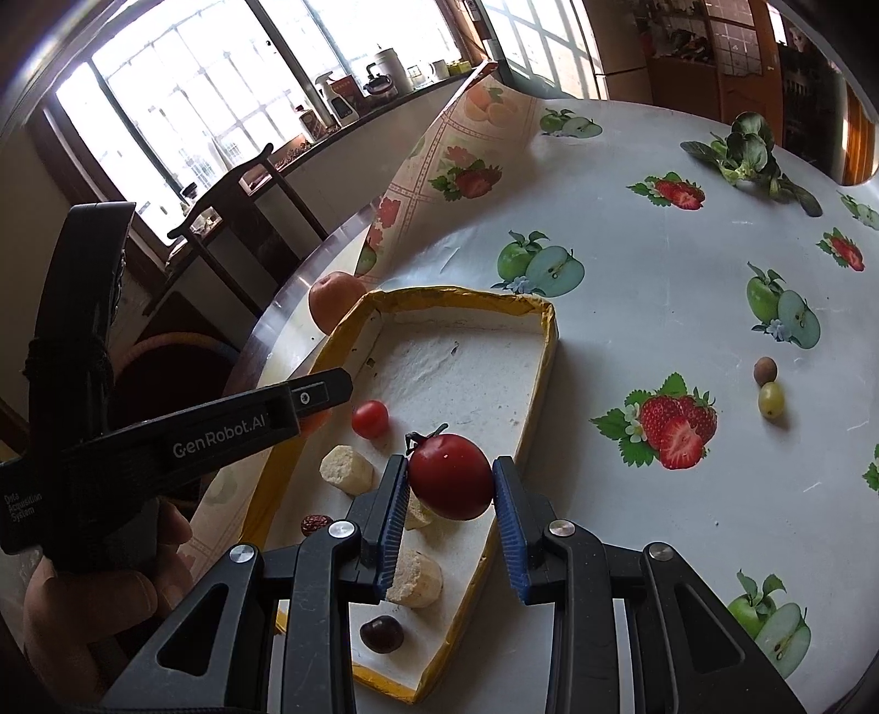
Prompt: If an ultrasonic sensor beside the lens pinged both, which echo would return first: the small cherry tomato at [370, 418] or the dark round fruit at [380, 635]?
Response: the dark round fruit

Prompt: If the camera focused exactly on the small cherry tomato at [370, 418], would the red tomato at [451, 477] be blurred because it lies behind the focus or in front of the focus?
Response: in front of the focus

